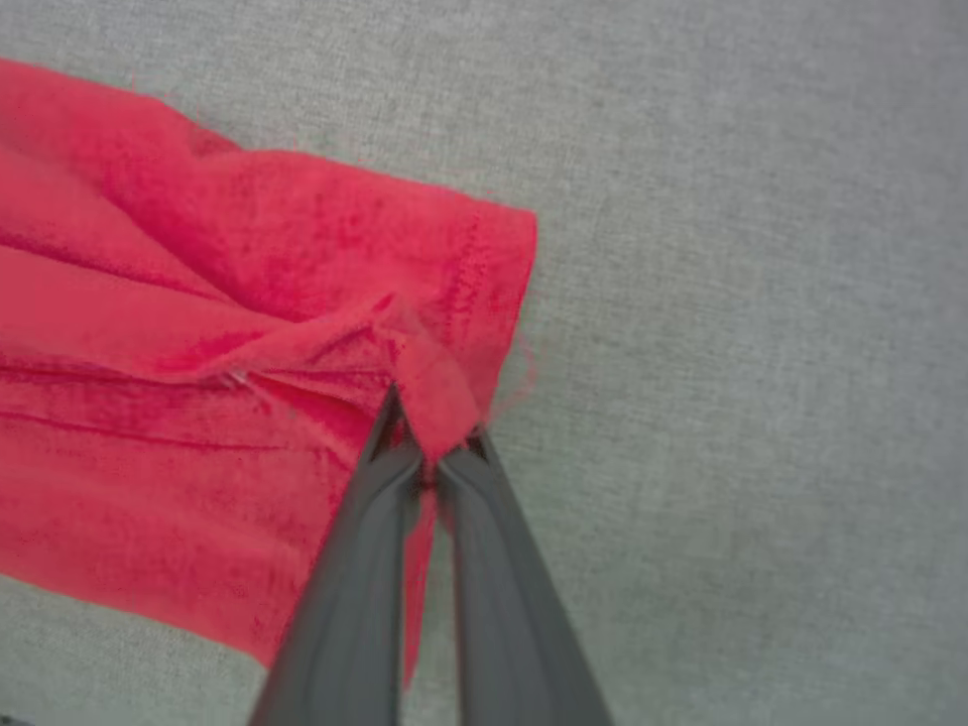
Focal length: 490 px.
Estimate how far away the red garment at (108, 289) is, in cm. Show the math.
Physical size ~ 14.3 cm
Edges: (20, 579), (164, 105)
Size in pixels = sqrt((164 - 20)**2 + (579 - 105)**2) = 495 px
Distance = focal length * physical size / size in pixels = 490 * 14.3 / 495 = 14.2 cm
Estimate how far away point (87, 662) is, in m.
0.144
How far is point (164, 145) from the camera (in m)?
0.134
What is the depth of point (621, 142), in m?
0.145
